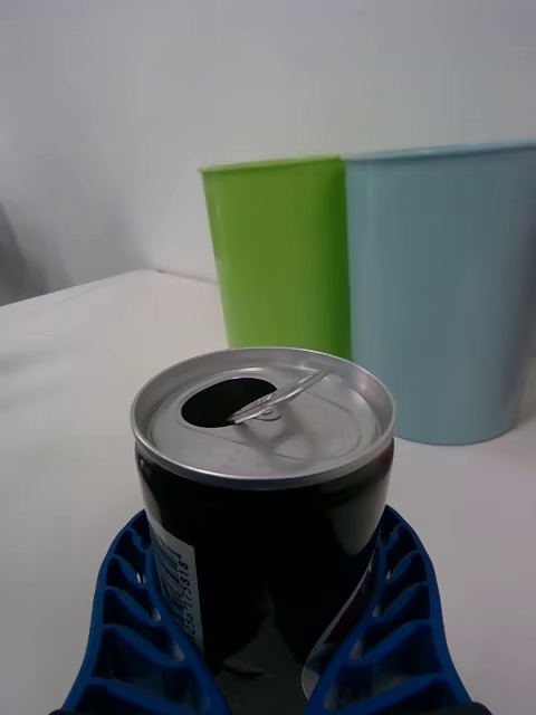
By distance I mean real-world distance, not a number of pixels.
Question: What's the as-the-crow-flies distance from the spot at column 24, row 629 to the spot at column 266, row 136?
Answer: Around 63.6 centimeters.

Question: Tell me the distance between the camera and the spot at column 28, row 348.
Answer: Somewhere near 66.4 centimeters.

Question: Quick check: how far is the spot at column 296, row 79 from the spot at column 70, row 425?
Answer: 51.1 centimeters or so.

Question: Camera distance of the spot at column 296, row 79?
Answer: Depth: 56.9 centimeters.

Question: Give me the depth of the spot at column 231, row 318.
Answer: Depth: 47.3 centimeters.

